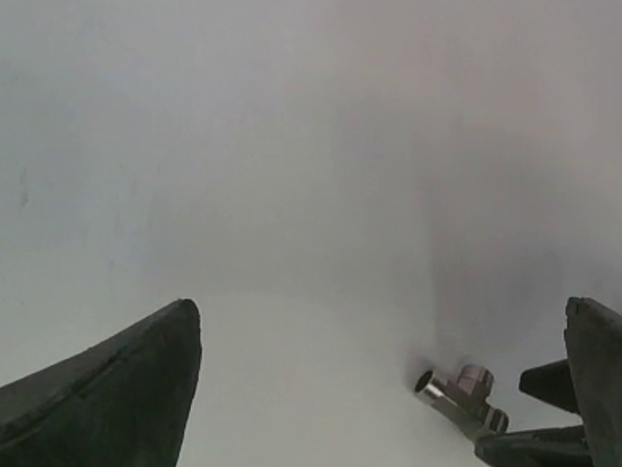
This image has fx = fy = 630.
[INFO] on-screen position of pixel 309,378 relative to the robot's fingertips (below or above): Below.
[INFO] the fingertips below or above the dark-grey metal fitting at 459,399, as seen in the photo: Above.
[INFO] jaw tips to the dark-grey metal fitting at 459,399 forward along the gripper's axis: 7.3 cm.
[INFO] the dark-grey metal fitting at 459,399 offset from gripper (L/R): 4.1 cm to the right.
